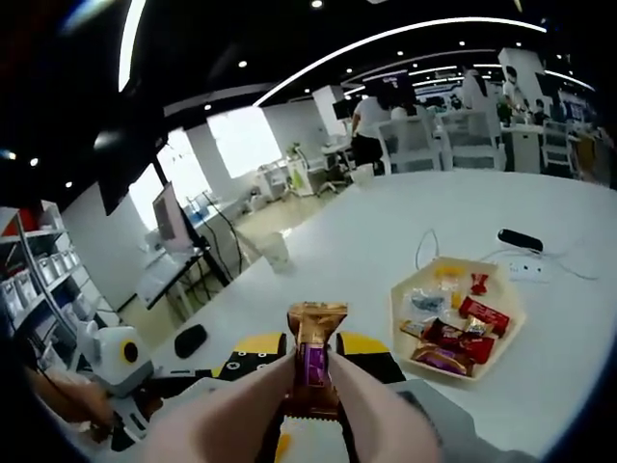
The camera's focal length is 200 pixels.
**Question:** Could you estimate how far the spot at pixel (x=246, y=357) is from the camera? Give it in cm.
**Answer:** 7.5

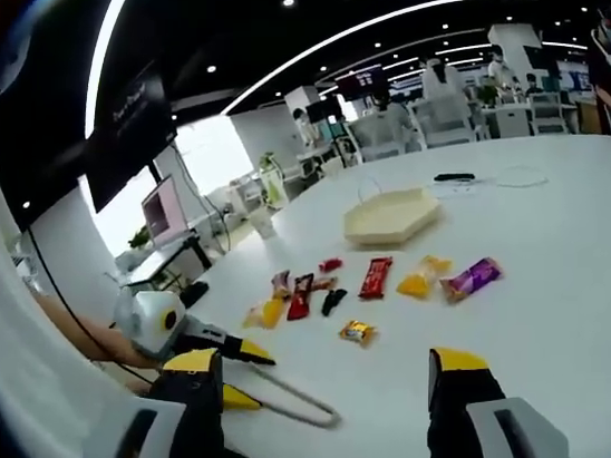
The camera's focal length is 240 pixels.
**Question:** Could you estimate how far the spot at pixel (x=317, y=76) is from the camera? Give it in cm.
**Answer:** 520.5

